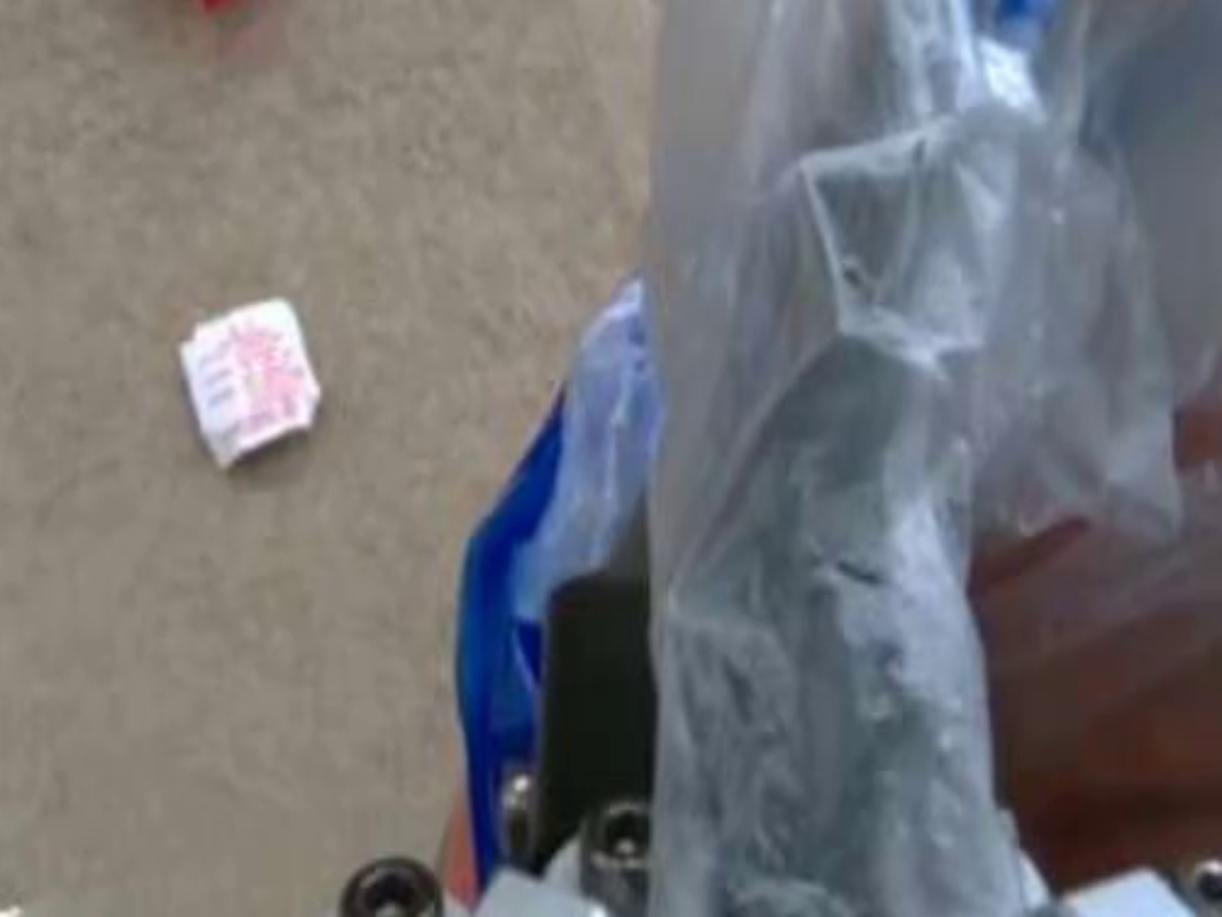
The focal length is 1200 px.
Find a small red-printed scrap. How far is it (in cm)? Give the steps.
Location: (247, 379)
Opposite edges: (189, 402), (312, 362)
Span in pixels = √((312 − 189)² + (402 − 362)²) = 129 px
Real span ≈ 4.8 cm
Distance from the camera = focal length × real span / span in pixels = 1200 × 4.8 / 129 = 44.7 cm
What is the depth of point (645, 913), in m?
0.10
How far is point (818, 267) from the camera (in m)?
0.10
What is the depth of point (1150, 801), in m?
0.20
